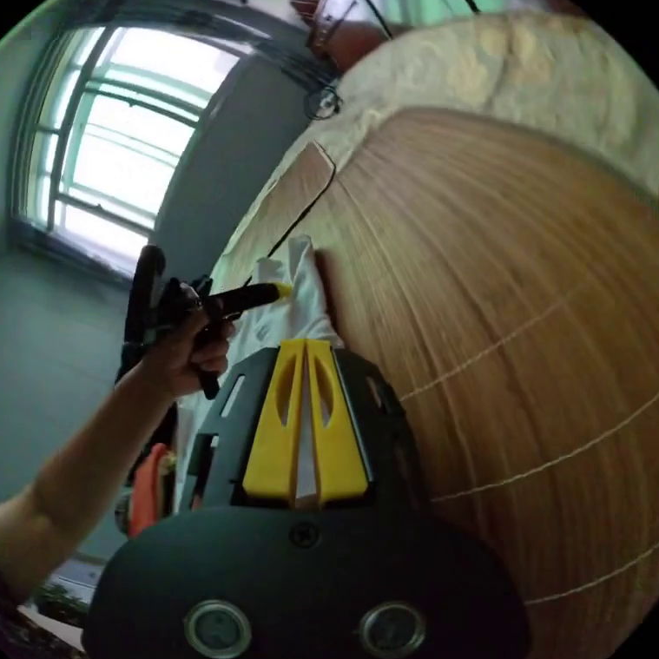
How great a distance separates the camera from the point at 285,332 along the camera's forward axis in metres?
0.312

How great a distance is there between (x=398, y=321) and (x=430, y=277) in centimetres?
4.4

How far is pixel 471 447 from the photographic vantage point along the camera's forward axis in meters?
0.113

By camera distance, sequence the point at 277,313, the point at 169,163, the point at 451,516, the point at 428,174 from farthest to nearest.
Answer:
the point at 169,163 > the point at 277,313 > the point at 428,174 > the point at 451,516

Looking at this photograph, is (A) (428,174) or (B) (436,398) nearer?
(B) (436,398)

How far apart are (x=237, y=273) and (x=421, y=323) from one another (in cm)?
67.4

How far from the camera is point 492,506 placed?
0.289ft

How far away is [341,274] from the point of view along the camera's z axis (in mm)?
280

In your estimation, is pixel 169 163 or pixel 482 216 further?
pixel 169 163

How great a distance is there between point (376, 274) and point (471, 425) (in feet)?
0.528

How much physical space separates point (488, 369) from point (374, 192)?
26.8 cm

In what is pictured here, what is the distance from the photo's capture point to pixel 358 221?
0.297 metres

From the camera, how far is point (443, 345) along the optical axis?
154 millimetres

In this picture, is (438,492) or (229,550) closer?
(229,550)

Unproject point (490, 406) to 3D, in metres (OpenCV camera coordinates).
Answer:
(0.092, 0.041, 0.116)

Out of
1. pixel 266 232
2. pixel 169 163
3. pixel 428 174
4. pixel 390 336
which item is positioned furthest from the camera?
pixel 169 163

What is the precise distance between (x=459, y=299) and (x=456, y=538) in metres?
0.150

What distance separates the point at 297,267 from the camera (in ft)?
1.060

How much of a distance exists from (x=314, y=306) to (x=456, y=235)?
158 millimetres

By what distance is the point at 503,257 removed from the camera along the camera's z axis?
140 mm

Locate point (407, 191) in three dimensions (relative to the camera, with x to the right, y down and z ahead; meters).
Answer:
(0.089, -0.156, 0.245)

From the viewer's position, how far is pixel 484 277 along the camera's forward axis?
0.147 m

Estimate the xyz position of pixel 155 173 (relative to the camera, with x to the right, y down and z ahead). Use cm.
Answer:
(-129.2, -124.5, 135.2)
